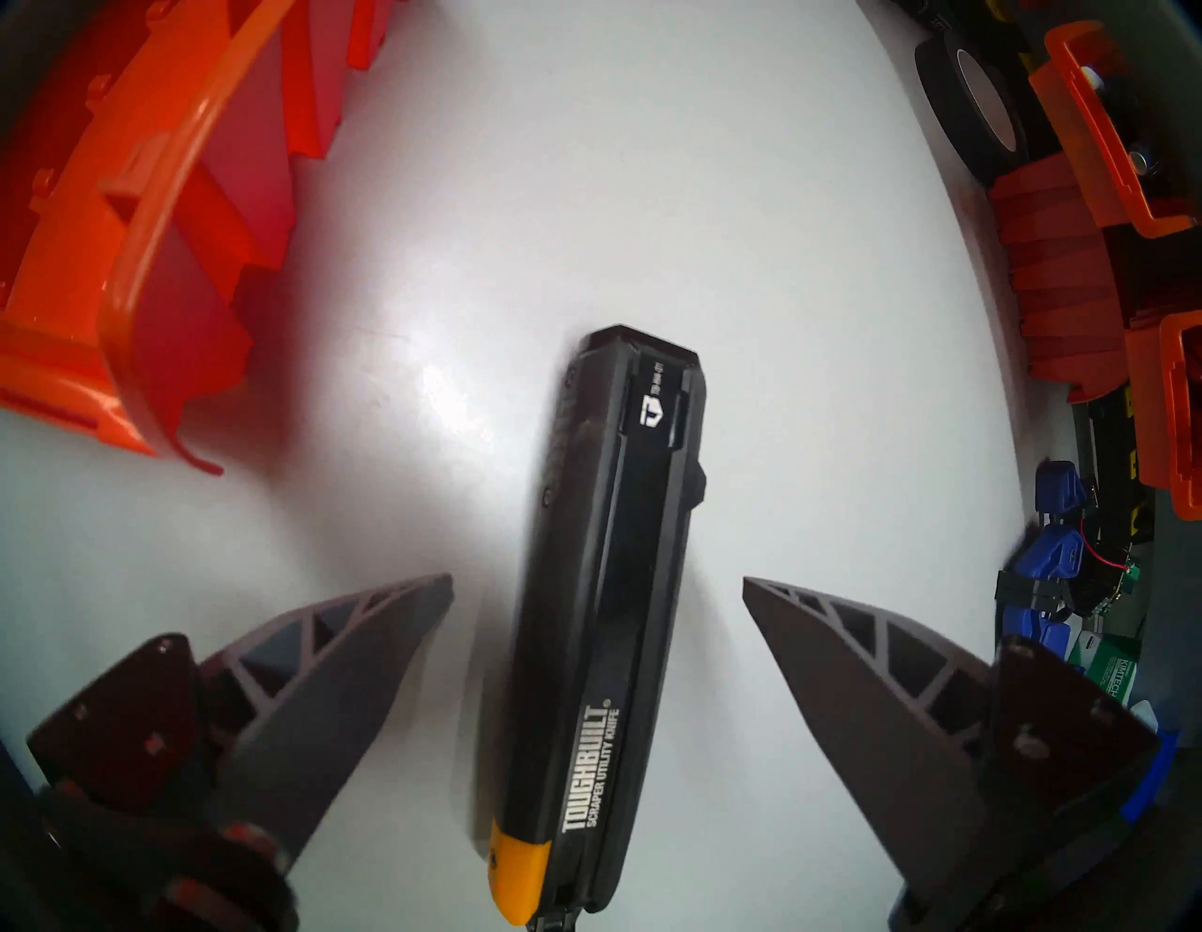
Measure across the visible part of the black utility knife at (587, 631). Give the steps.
Real span ≈ 3.9 cm
Edges: (518, 617), (669, 648)
Apparent span = sqrt((669 - 518)^2 + (648 - 617)^2) = 154 px
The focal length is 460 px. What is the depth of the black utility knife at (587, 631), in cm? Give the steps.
Distance = focal length * real span / apparent span = 460 * 3.9 / 154 = 11.6 cm
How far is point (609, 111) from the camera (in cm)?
13.5
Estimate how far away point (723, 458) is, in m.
0.152
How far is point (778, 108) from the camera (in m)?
0.166
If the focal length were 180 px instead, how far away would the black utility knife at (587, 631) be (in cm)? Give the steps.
Distance = focal length * real span / apparent span = 180 * 3.9 / 154 = 4.6 cm
